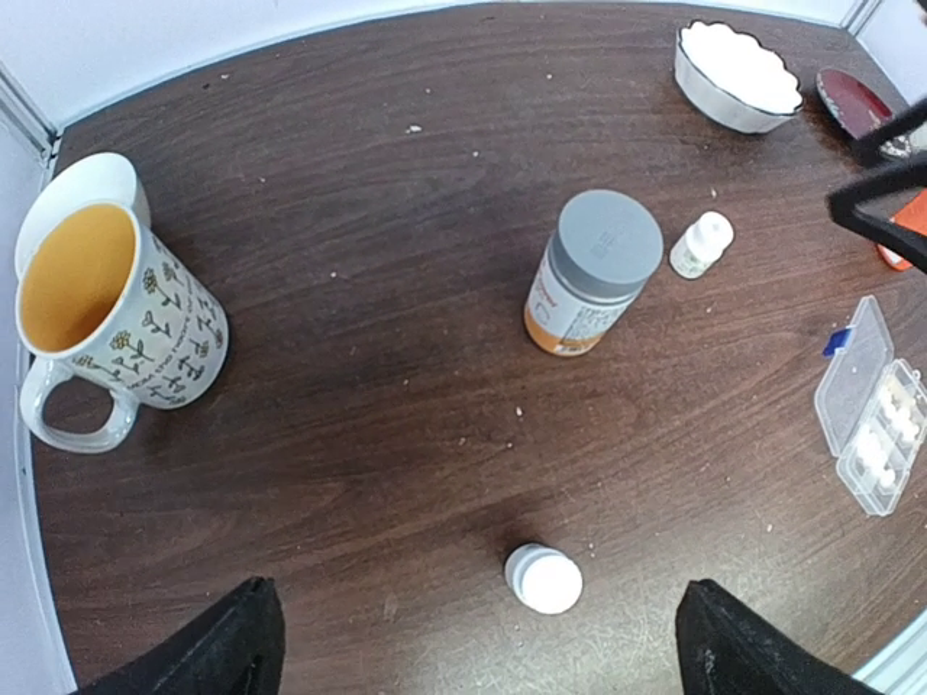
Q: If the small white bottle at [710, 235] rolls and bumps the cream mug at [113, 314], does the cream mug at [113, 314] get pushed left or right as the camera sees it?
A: left
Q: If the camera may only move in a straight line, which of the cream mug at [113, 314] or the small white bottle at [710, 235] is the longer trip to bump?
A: the small white bottle
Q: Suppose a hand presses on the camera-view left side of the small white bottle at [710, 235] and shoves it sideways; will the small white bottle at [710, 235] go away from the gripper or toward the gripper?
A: away from the gripper
